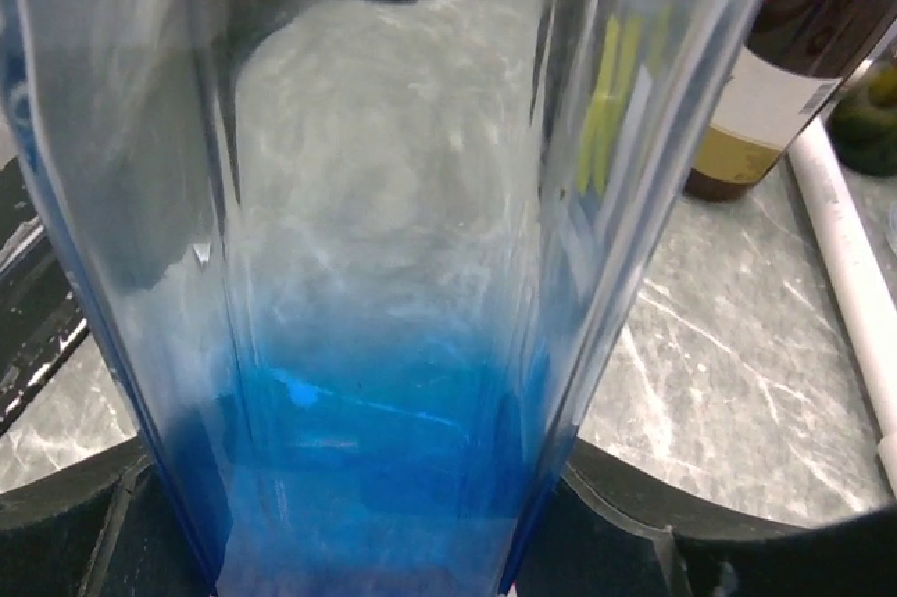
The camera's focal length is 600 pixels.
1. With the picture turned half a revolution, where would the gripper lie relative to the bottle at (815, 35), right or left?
right
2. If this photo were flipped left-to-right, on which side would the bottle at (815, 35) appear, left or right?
left
